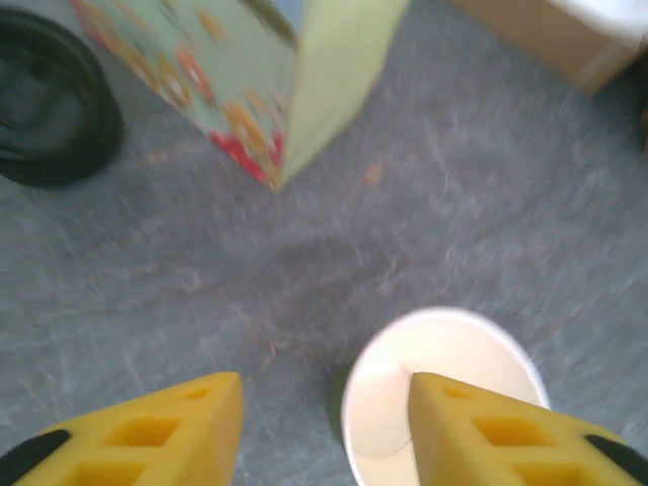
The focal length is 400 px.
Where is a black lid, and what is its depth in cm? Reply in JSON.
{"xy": [46, 101], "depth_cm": 24.4}
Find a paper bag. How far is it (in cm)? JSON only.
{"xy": [294, 81], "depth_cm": 18.6}
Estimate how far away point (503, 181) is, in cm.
33.4
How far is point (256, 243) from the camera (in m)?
0.282
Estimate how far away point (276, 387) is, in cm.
25.3
